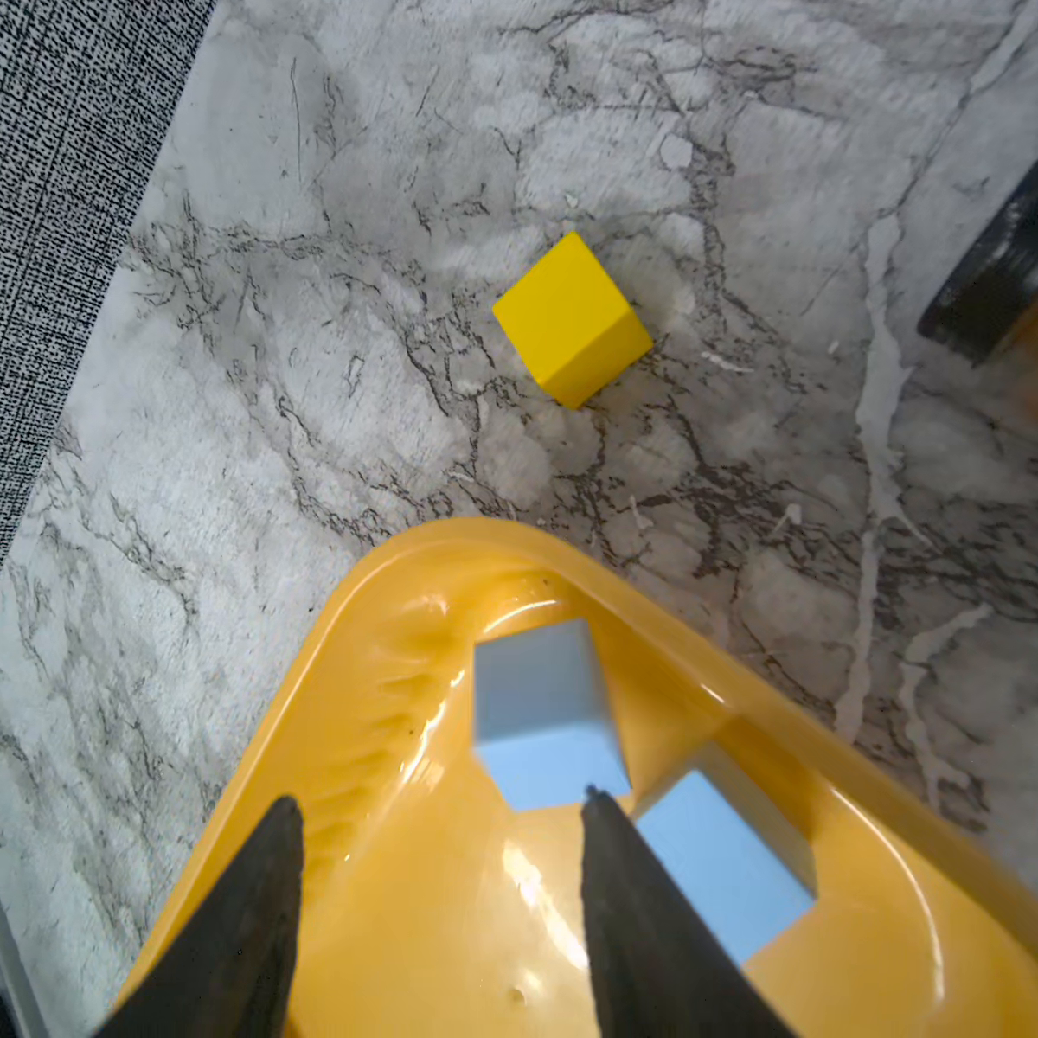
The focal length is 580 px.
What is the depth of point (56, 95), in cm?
36.4
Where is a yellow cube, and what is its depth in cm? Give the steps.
Position in the image: (570, 322)
Endpoints: (529, 271), (612, 378)
Apparent size = sqrt((612 - 529)^2 + (378 - 271)^2) = 135 px
Physical size ≈ 3.9 cm
Distance from the camera = focal length * physical size / apparent size = 580 * 3.9 / 135 = 16.8 cm
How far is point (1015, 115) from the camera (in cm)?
14.1
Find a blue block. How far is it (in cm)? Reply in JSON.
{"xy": [547, 744], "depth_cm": 12.9}
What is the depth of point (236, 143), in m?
0.309
